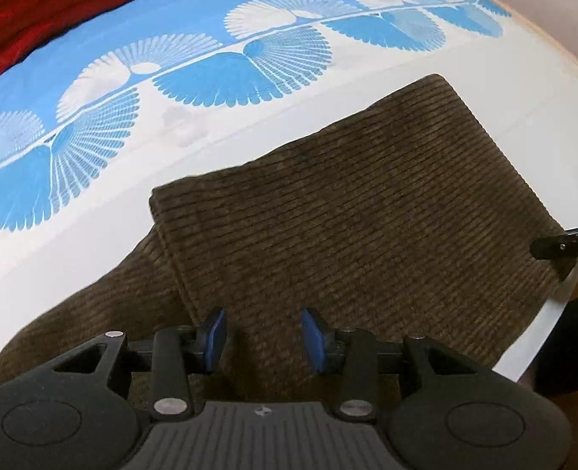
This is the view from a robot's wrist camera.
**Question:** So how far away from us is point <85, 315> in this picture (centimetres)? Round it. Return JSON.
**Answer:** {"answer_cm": 20}

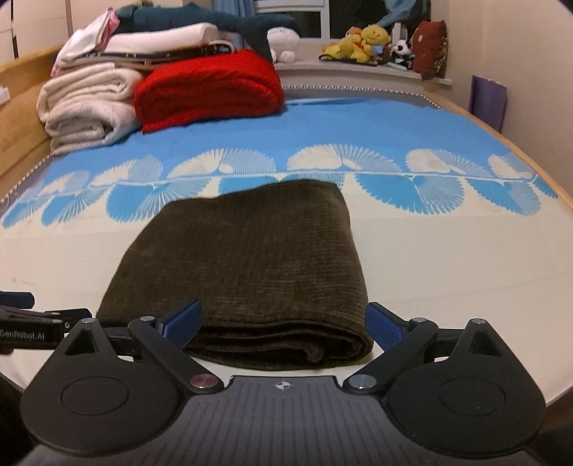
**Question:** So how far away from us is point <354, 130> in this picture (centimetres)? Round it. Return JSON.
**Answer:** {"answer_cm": 82}

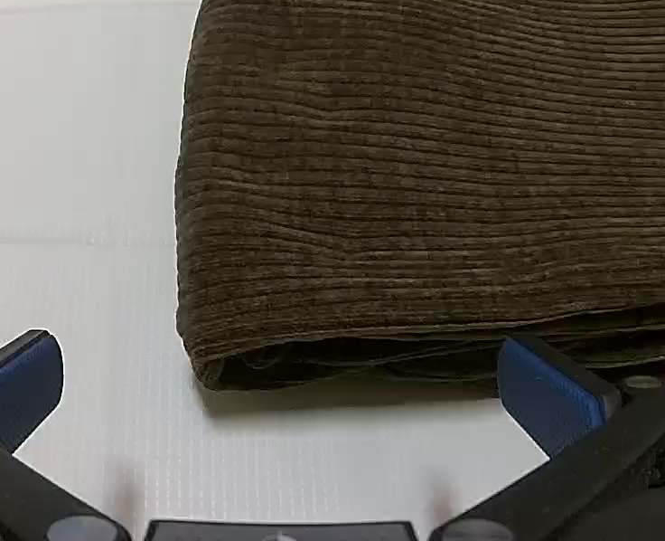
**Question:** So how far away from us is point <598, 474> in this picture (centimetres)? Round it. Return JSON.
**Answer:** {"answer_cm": 8}

